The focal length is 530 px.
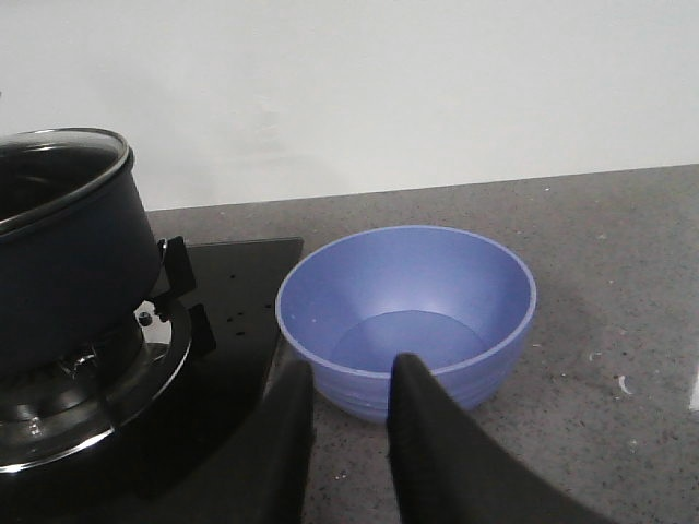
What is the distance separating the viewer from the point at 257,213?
586 millimetres

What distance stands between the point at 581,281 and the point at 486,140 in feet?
0.721

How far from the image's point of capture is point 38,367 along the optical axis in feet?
0.978

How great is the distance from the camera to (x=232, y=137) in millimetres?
576

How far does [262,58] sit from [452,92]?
19.6 centimetres

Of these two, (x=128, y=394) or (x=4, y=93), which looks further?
(x=4, y=93)

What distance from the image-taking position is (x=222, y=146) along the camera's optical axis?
0.582 meters

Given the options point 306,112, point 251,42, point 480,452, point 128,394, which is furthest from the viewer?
point 306,112

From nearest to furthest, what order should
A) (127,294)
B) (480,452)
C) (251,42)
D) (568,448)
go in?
(480,452)
(568,448)
(127,294)
(251,42)

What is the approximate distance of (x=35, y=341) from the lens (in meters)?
0.288

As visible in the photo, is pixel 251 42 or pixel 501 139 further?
pixel 501 139

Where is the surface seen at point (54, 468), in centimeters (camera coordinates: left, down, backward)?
(17.4, 12.6, -31.2)

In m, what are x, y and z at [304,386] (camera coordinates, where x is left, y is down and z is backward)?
(0.010, 0.028, -0.111)

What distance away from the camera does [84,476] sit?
305 millimetres

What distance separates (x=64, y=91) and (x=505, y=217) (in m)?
0.462

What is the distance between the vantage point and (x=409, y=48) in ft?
1.748

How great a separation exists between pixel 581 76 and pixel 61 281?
489 millimetres

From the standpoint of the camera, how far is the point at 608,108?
542 millimetres

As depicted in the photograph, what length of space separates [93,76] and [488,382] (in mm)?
493

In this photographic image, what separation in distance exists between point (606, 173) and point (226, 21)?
0.417 meters

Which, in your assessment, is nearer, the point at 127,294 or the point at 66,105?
the point at 127,294

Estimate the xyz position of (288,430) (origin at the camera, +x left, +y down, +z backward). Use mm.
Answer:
(11, 31, -92)

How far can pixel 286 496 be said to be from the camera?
0.091m
